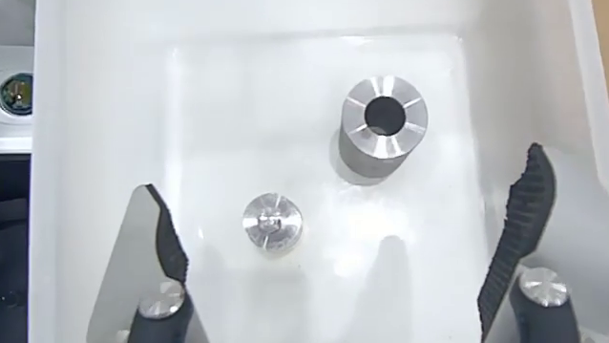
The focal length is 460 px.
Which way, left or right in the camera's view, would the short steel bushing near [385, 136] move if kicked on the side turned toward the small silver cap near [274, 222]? Right.
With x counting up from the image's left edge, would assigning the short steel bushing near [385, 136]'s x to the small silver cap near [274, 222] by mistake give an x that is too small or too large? Too large.
